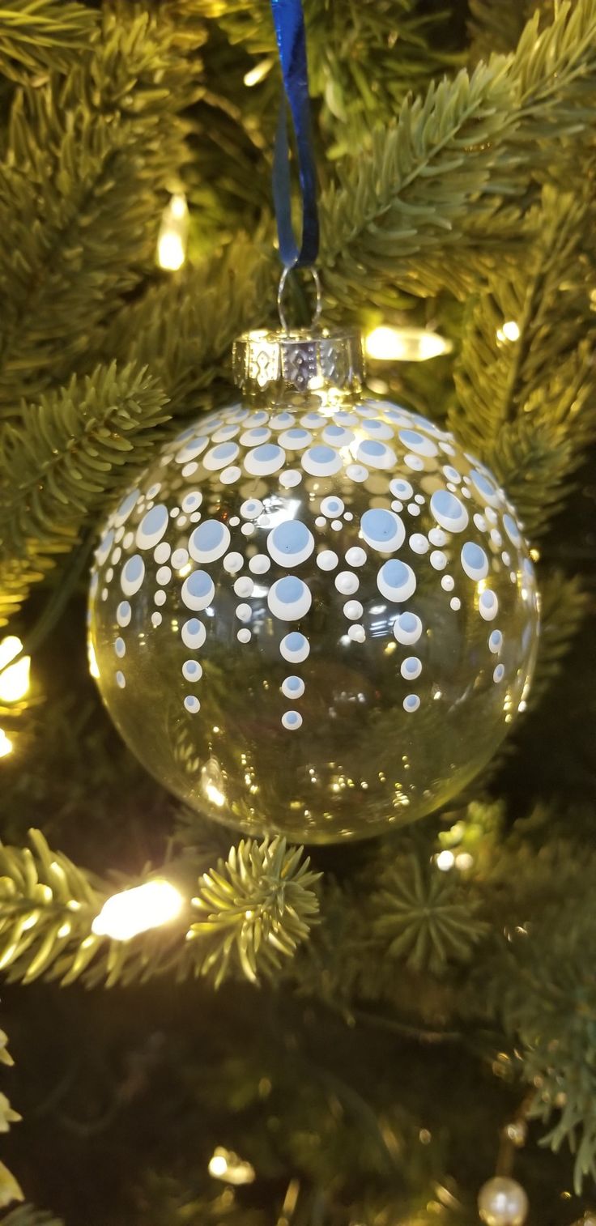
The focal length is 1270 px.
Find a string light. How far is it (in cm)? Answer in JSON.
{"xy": [138, 910], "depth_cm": 25.2}
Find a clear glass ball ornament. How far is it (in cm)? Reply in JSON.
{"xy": [314, 603], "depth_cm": 21.1}
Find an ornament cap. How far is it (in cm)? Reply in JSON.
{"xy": [298, 360], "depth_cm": 23.3}
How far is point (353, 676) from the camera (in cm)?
21.4
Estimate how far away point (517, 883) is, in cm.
31.0
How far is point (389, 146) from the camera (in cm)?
24.4
